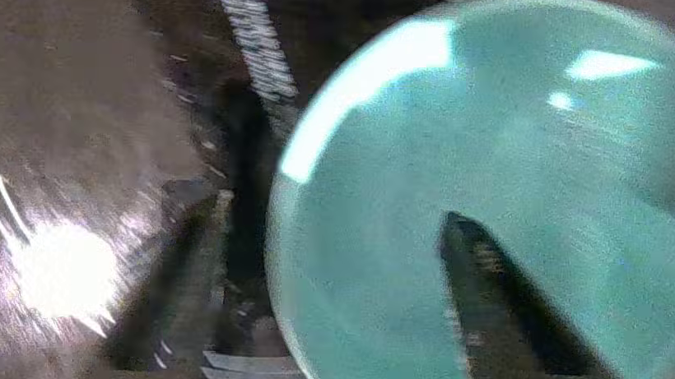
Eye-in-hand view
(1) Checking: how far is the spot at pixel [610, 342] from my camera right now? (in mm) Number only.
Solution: 176
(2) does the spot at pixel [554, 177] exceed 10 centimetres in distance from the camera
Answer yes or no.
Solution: yes
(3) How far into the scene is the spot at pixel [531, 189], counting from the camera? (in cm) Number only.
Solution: 17.9
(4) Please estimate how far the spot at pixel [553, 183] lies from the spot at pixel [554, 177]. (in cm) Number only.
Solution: 0.2
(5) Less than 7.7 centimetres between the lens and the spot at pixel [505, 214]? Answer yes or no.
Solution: no
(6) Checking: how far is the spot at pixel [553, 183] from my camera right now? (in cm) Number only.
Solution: 17.9
